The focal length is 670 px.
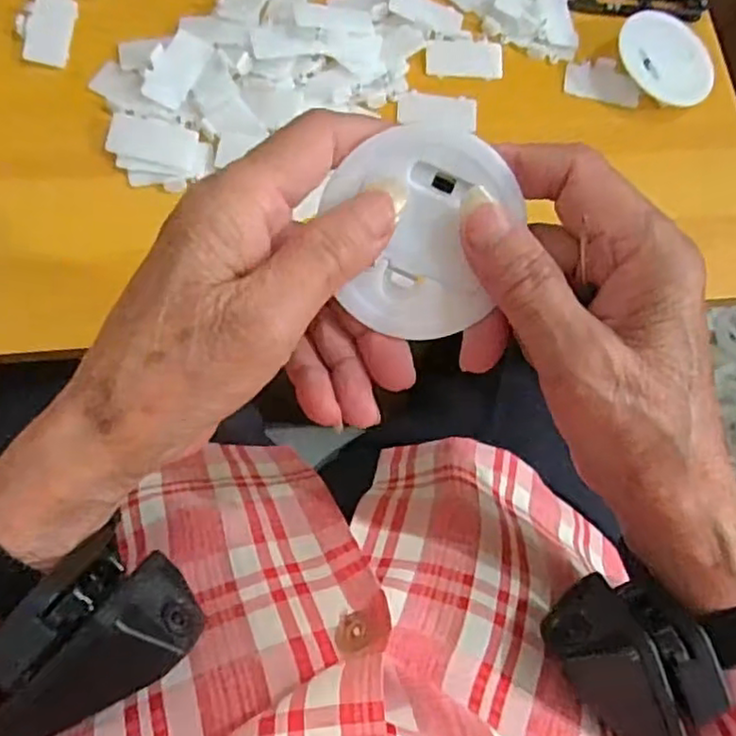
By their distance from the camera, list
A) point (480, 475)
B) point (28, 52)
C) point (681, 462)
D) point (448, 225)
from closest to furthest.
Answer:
1. point (681, 462)
2. point (448, 225)
3. point (480, 475)
4. point (28, 52)

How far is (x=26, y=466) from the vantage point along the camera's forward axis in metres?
0.188

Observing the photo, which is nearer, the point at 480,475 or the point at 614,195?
the point at 614,195

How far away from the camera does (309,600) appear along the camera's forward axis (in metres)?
0.230

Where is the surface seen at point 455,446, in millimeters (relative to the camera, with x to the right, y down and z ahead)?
(43, 39, 335)

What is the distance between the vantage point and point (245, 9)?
0.398 meters

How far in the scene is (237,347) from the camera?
0.183m

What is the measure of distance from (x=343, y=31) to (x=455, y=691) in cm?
35.1

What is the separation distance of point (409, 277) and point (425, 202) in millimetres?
25

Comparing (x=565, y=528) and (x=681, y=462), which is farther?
(x=565, y=528)

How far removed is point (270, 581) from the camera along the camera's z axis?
237 mm

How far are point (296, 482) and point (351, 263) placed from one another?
13.0 centimetres

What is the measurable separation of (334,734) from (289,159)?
0.162 meters

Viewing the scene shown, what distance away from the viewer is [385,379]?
0.231 m

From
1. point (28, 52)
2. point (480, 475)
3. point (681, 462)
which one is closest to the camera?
point (681, 462)

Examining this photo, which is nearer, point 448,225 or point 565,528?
point 448,225

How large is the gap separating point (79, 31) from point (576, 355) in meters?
0.361

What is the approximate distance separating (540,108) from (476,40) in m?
0.059

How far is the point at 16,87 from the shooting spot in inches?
15.03

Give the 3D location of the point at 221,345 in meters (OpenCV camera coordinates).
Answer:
(-0.040, -0.006, 0.182)

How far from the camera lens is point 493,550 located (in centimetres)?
26.1

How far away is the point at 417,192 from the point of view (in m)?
0.219

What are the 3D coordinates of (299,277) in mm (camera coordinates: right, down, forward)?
(-19, -25, 190)
